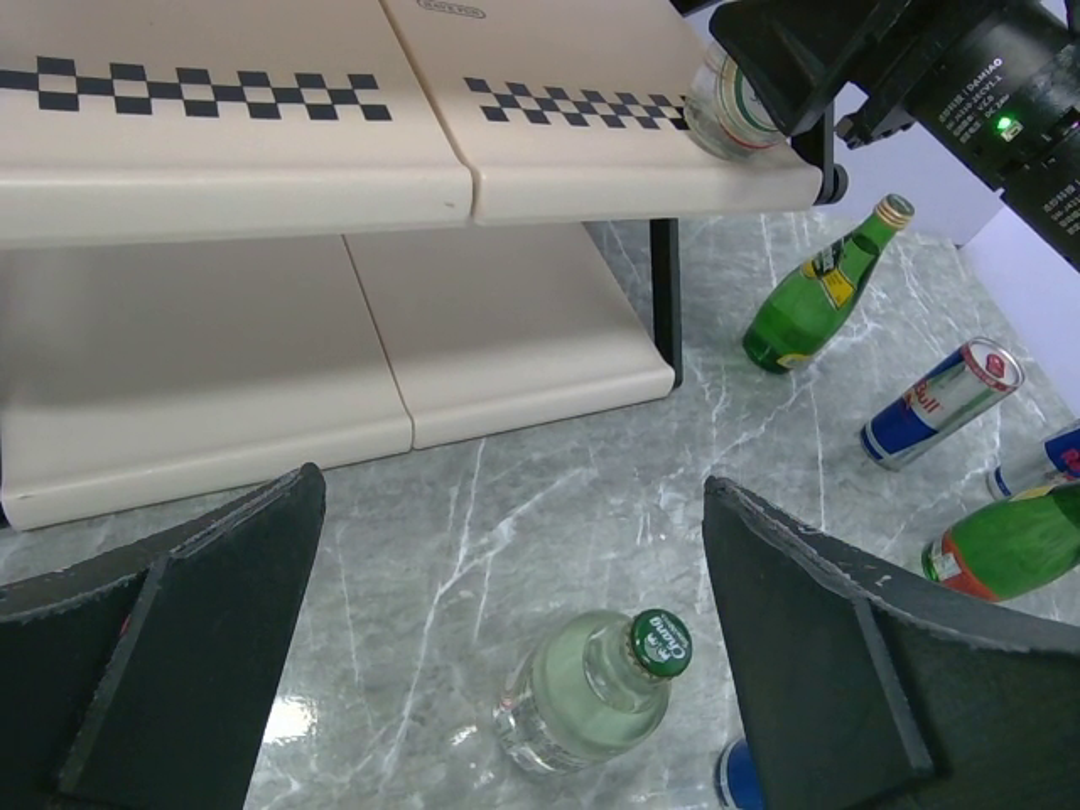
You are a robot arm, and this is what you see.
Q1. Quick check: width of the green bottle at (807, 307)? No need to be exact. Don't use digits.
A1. Five centimetres

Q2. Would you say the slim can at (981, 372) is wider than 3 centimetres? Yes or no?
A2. Yes

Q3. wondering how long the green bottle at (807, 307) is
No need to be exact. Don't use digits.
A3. Nineteen centimetres

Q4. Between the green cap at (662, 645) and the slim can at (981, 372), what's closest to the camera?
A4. The green cap

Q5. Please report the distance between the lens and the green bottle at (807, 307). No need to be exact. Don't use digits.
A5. Fifty-eight centimetres

